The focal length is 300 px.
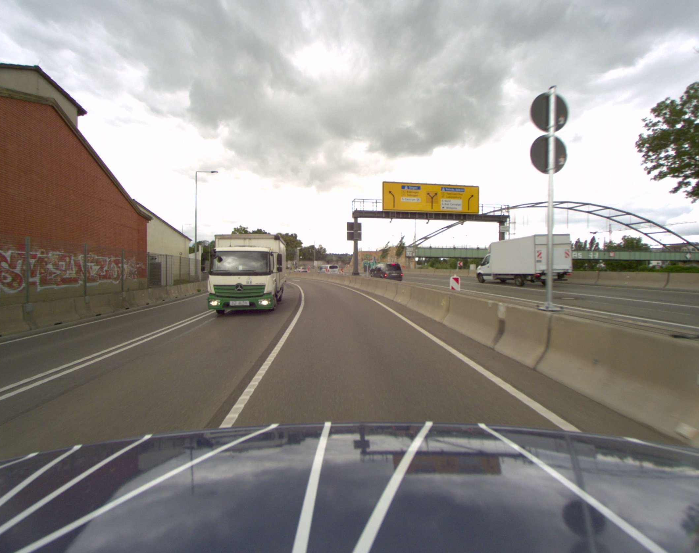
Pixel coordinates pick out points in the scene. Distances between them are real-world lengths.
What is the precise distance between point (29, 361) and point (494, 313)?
939 cm

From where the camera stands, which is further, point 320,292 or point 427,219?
point 427,219

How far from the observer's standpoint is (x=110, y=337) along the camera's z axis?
25.9 ft

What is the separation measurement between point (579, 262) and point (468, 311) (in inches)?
549

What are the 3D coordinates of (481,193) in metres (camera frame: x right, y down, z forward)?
(11.41, -7.25, 27.06)

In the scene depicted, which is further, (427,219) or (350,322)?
(427,219)

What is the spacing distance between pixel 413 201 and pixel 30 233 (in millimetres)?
23945

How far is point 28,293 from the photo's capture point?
34.2 feet

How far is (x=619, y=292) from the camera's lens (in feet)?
49.3

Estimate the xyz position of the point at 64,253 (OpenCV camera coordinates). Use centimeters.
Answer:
(-1260, -102, 1231)

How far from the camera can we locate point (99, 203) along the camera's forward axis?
48.5 feet

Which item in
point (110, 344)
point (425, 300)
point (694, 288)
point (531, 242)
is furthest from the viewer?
point (531, 242)

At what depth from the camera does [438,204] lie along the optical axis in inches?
1044

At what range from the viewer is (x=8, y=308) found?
379 inches

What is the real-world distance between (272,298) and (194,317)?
3.24 meters

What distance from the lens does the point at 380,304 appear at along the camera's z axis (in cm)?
1273

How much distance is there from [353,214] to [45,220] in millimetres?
19889

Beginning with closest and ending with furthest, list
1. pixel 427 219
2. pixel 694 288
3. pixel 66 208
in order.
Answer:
1. pixel 66 208
2. pixel 694 288
3. pixel 427 219

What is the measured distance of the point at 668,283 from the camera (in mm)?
15257

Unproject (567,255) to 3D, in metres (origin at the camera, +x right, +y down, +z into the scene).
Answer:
(11.40, -1.11, 16.66)

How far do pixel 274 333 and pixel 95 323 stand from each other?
25.2 ft

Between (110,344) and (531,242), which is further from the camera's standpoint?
(531,242)

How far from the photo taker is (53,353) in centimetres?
638
